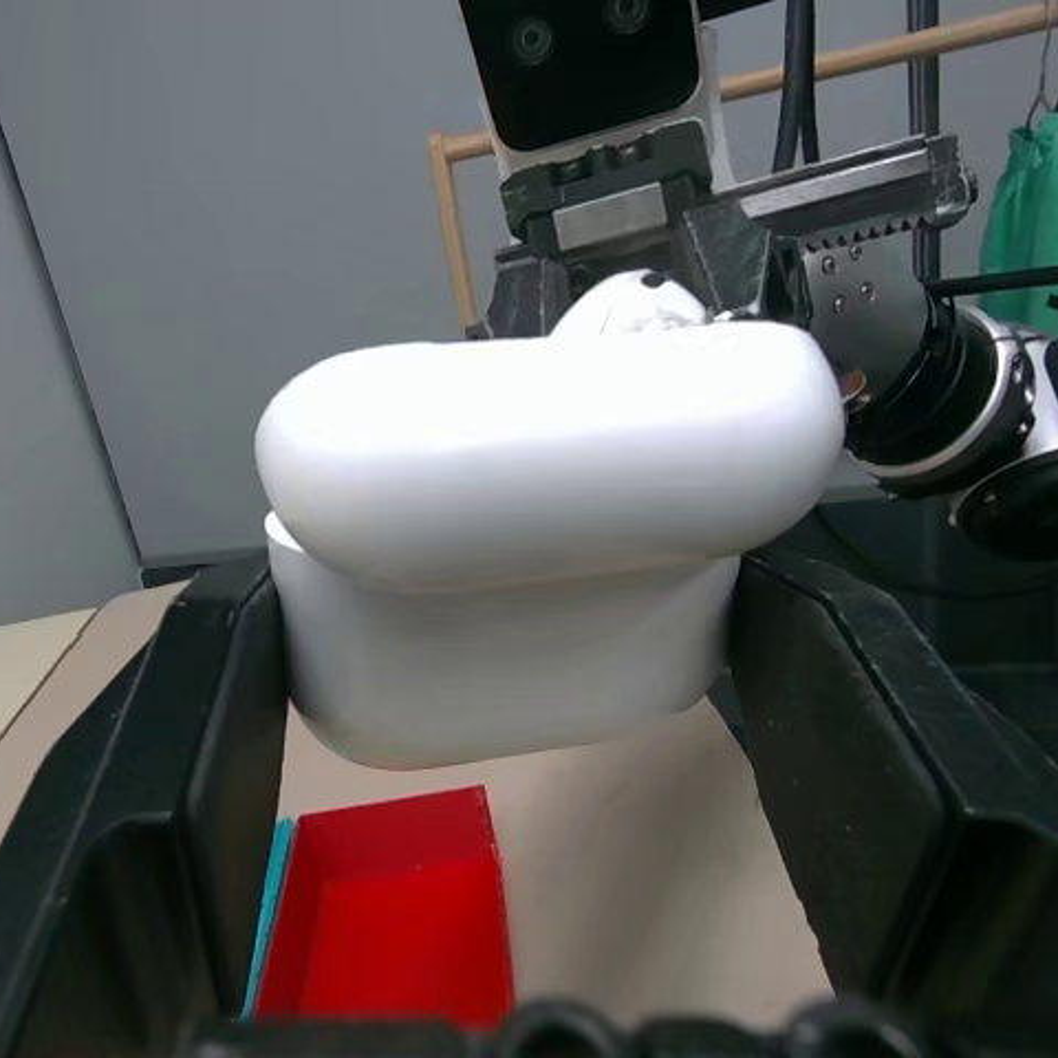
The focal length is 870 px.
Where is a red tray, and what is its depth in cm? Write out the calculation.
Position in the image: (391, 915)
Edge pixels: (280, 897), (504, 909)
Apparent size = sqrt((504 - 280)^2 + (909 - 897)^2) = 224 px
Actual size: about 8.0 cm
Distance = focal length * actual size / apparent size = 870 * 8.0 / 224 = 31.1 cm
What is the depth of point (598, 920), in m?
0.294
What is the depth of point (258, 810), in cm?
7.9
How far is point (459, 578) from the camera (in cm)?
7.3
